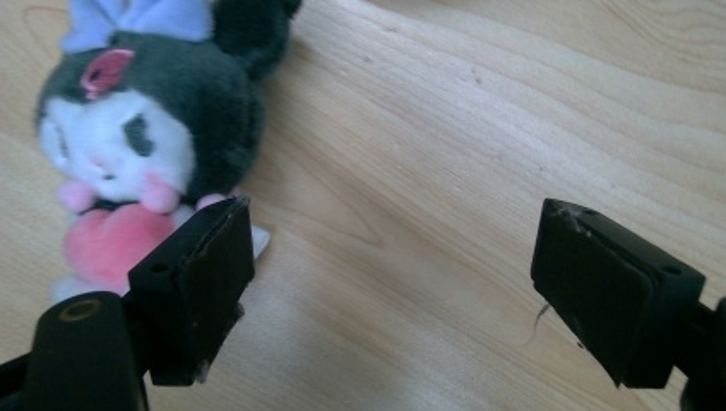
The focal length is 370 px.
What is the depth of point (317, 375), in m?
0.158
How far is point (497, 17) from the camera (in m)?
0.157
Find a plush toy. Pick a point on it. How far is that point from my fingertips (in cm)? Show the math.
Where the fingertips would meet: at (391, 227), depth ≈ 11.2 cm
Plush toy: at (153, 110), depth ≈ 10.3 cm
Forward = object depth − fingertip depth = 10.3 − 11.2 = -0.9 cm
Right of the fingertips ≈ -6.7 cm
Down from the fingertips ≈ -3.3 cm
Distance = √(forward² + right² + down²) = √((-0.9)² + (-6.7)² + (-3.3)²) = 7.5 cm
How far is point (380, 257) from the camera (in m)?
0.158
